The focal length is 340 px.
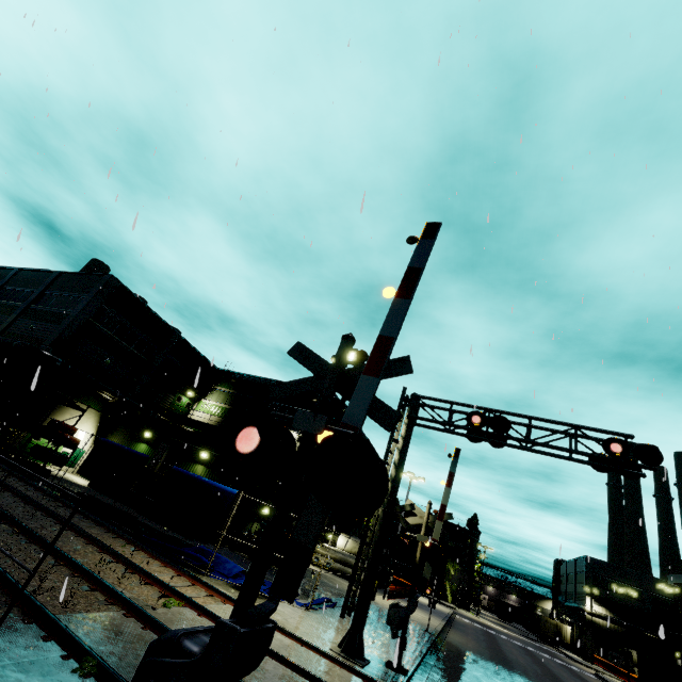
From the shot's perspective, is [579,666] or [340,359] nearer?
[340,359]

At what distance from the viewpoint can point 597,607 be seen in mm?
57156

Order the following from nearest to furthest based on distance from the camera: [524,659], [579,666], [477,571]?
1. [524,659]
2. [579,666]
3. [477,571]

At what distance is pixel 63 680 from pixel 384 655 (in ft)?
36.2

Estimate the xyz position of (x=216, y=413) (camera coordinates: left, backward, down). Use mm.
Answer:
(13869, -38094, 8154)

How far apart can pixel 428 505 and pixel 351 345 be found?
11205 mm

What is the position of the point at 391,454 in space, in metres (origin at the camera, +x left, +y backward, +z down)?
(-2.05, -13.80, 4.59)

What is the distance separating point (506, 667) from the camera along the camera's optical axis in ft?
69.2

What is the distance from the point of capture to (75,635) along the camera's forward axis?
17.9ft

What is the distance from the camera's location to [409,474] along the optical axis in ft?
102

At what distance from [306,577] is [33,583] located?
68.2 feet

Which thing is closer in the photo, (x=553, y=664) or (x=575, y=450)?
(x=575, y=450)

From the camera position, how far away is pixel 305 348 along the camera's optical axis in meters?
4.98

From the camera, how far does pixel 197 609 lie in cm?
906

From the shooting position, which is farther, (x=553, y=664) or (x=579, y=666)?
(x=579, y=666)

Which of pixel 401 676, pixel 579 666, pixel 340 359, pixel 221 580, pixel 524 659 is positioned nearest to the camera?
pixel 340 359

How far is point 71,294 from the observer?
2994 centimetres

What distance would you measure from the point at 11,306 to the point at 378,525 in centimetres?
3934

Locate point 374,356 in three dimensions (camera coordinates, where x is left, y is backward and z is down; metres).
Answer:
(-0.43, -4.36, 0.20)

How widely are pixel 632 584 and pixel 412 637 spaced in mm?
66387

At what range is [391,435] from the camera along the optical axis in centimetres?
1347

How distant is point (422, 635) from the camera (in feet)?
61.1

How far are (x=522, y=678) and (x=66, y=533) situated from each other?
82.2 ft
